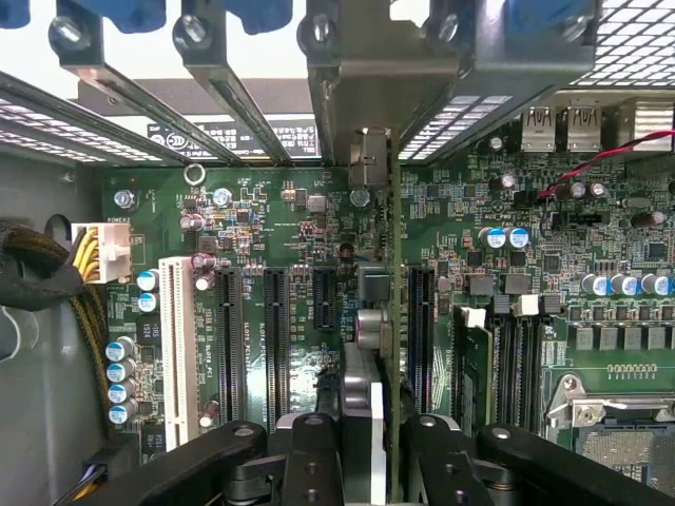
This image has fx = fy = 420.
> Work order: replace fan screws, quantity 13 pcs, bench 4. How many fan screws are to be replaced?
The work order calls for 13 pcs of fan screws.
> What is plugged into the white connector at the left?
A bundle of yellow and black wires is plugged into the white connector.
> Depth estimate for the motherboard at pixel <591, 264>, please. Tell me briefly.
7.0 inches or so.
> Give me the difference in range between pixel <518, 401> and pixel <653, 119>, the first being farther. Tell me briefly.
Something like 1.4 inches.
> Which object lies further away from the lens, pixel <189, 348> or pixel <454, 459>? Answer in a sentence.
Pixel <189, 348> is further away.
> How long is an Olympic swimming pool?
An Olympic swimming pool is 50 metres long.
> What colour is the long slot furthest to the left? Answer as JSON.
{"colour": "white"}
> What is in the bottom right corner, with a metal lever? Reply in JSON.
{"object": "CPU socket"}
